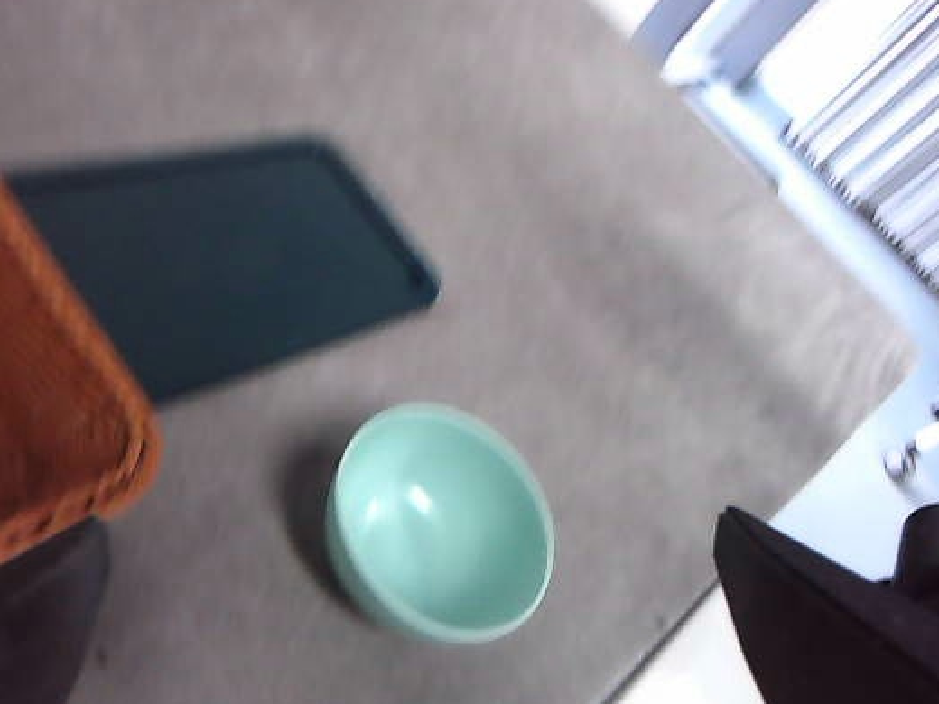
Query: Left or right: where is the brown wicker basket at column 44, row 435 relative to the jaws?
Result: Left
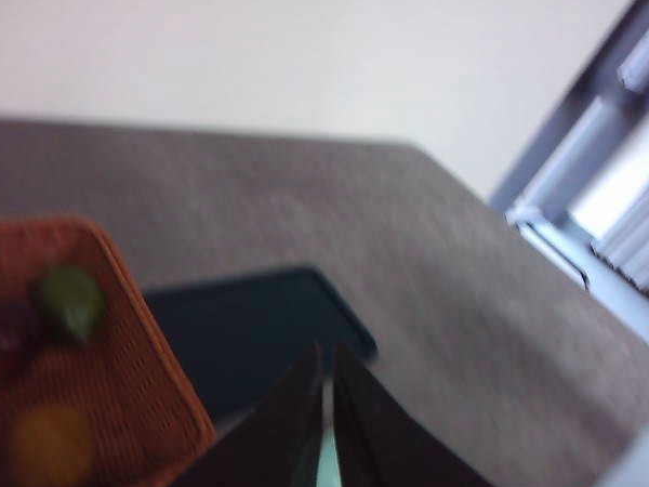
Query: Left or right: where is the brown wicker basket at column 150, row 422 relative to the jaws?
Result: Left
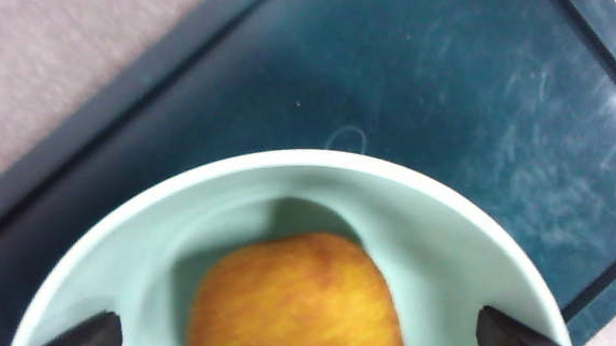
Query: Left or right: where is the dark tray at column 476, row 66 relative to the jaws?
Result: Right
